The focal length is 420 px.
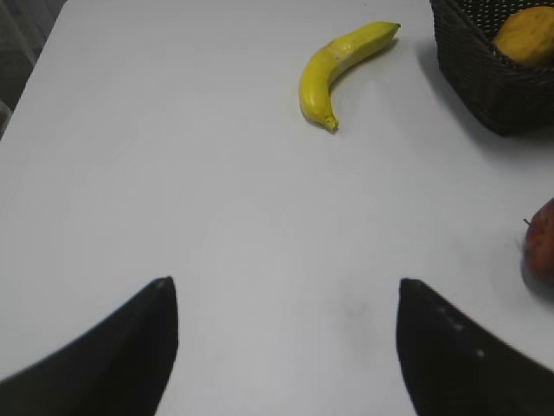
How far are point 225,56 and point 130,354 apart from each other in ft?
1.742

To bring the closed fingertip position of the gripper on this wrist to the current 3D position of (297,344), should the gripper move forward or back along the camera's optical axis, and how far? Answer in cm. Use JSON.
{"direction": "forward", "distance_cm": 20.3}

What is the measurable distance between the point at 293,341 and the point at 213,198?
164 mm

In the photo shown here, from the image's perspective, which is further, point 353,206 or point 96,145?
point 96,145

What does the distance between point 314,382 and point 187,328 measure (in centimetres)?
10.8

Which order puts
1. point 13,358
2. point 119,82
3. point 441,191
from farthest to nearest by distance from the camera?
1. point 119,82
2. point 441,191
3. point 13,358

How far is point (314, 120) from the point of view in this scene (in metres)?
0.467

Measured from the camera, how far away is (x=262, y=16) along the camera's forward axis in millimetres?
624

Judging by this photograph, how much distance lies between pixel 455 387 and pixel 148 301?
2.72 inches

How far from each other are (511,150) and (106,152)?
42.5 centimetres

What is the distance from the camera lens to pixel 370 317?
13.02 inches

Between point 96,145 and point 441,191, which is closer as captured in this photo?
point 441,191

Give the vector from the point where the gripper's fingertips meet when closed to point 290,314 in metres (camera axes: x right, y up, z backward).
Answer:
(0.006, -0.062, -0.219)

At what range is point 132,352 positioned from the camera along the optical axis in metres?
0.089

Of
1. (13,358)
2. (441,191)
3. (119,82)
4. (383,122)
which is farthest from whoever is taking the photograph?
(119,82)

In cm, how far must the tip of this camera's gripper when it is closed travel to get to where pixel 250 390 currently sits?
21.6

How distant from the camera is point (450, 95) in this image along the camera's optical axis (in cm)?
47.9

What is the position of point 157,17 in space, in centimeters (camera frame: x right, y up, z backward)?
(-18.5, 27.1, -65.1)

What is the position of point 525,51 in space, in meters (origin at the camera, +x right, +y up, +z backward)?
(0.243, 0.142, -0.422)

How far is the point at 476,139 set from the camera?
435mm

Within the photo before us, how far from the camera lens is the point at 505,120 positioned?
40.9 cm

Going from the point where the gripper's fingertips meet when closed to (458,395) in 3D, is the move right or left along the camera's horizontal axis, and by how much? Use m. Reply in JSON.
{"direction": "right", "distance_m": 0.032}

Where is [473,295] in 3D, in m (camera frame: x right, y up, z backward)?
(0.151, -0.077, -0.334)

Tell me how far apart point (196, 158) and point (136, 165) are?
0.214ft

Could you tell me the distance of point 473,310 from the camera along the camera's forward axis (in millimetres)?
326

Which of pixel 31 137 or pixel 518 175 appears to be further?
pixel 31 137

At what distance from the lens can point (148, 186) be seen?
0.439 meters
